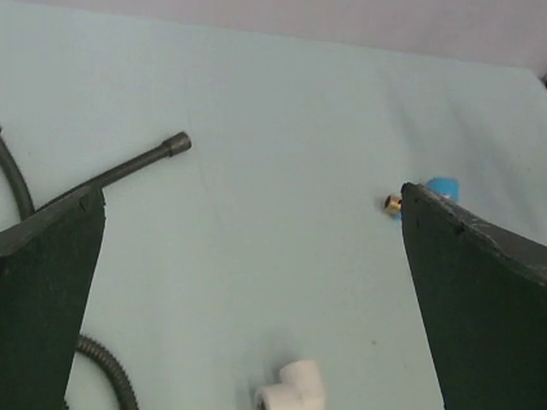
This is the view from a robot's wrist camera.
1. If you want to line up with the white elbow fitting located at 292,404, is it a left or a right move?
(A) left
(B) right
(B) right
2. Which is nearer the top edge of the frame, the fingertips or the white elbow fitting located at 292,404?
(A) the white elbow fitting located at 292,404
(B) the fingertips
(B) the fingertips
